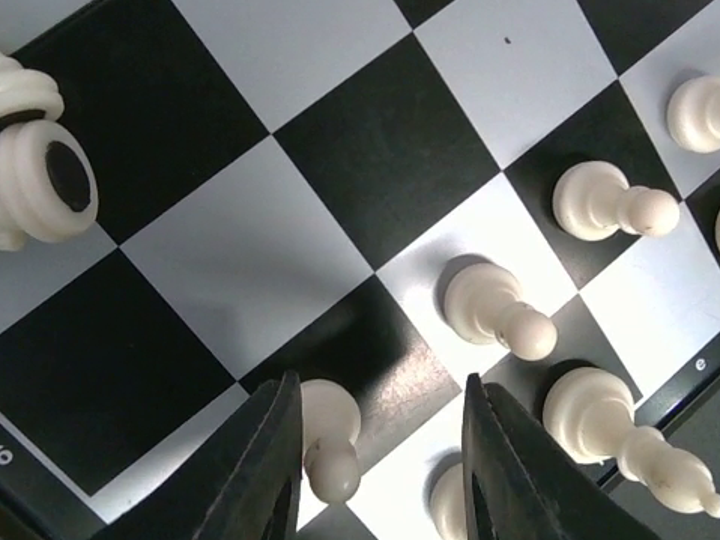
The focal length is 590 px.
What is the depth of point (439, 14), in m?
0.107
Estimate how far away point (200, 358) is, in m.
0.103
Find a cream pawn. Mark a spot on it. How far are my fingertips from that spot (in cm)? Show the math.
Where the fingertips would meet: pixel (385, 411), depth ≈ 9.6 cm
Cream pawn: pixel (328, 435), depth ≈ 10.2 cm
Ahead = object depth − fingertip depth = 10.2 − 9.6 = 0.6 cm
Right of the fingertips ≈ -1.0 cm
Down from the fingertips ≈ 0.6 cm
Total distance = √(ahead² + right² + down²) = √(0.6² + (-1.0)² + 0.6²) = 1.3 cm
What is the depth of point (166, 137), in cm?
9.7
